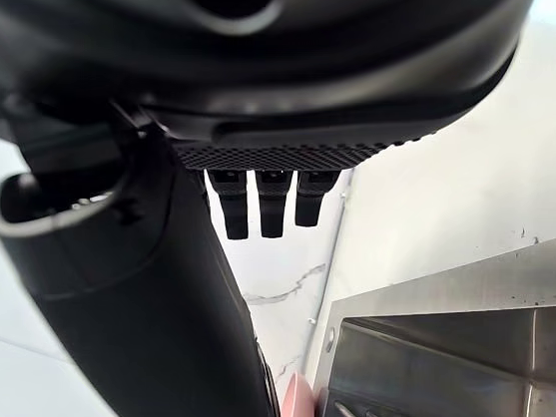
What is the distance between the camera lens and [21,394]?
412 mm

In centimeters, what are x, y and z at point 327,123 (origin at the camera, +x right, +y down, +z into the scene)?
(0.9, -1.6, 6.0)

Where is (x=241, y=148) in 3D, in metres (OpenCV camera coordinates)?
(-0.009, -0.014, 0.069)

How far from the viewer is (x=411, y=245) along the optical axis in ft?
1.076

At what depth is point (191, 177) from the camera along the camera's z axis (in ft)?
0.200

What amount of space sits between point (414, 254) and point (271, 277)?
0.281 metres

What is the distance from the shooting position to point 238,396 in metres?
0.065

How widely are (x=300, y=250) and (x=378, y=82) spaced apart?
509 mm

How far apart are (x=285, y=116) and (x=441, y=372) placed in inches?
10.70

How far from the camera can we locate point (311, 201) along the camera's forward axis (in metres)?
0.171

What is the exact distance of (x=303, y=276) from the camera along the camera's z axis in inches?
21.24

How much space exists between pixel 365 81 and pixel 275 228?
5.38 inches

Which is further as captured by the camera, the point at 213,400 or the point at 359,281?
the point at 359,281

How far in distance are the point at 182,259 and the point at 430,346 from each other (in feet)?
0.868

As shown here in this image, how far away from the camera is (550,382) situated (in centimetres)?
22.5

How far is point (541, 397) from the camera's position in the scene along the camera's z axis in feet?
0.750

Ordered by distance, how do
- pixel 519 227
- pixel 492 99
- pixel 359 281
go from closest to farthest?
pixel 519 227, pixel 492 99, pixel 359 281

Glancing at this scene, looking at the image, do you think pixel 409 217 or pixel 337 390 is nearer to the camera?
pixel 337 390

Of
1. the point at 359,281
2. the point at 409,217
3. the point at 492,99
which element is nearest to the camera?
the point at 492,99

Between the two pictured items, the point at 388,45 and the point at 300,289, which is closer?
the point at 388,45

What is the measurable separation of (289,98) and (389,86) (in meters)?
0.018

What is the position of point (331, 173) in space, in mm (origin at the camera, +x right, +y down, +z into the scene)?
(25, -17, 146)

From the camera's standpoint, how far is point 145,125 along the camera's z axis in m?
0.054
